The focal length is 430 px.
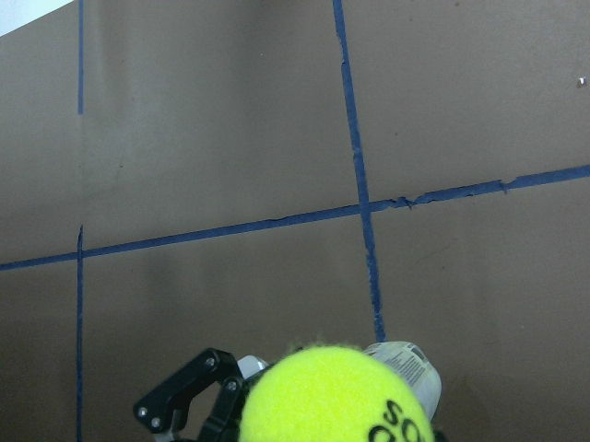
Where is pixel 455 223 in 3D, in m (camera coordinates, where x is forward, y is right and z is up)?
(0.393, 0.147, -0.003)

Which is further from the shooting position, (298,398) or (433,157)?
(433,157)

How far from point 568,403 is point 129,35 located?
66.1 cm

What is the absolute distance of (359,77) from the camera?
1.477 ft

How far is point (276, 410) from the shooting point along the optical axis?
0.434ft

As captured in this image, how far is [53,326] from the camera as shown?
0.584 metres

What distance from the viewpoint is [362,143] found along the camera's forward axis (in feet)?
1.441

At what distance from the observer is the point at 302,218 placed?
45.5cm

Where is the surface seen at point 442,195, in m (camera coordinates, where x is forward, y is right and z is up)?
(0.401, 0.137, 0.023)

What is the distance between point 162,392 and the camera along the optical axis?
23.6 cm

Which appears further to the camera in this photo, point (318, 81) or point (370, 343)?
point (318, 81)

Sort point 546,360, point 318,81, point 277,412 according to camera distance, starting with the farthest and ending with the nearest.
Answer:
point 318,81 → point 546,360 → point 277,412

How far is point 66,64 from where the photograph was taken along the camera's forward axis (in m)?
0.644

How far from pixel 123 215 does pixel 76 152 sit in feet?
0.446

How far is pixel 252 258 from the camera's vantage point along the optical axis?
47.4 centimetres

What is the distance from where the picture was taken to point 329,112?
459 mm

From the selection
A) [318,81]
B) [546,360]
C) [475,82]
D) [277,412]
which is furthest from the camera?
[318,81]

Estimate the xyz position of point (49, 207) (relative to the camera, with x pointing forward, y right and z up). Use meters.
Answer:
(0.619, -0.359, 0.017)

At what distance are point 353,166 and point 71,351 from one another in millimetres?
443

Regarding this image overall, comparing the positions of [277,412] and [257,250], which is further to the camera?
[257,250]

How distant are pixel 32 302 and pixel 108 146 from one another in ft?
0.819

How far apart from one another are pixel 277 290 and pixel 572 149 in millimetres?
305

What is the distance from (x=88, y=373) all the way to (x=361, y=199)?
41.7 centimetres
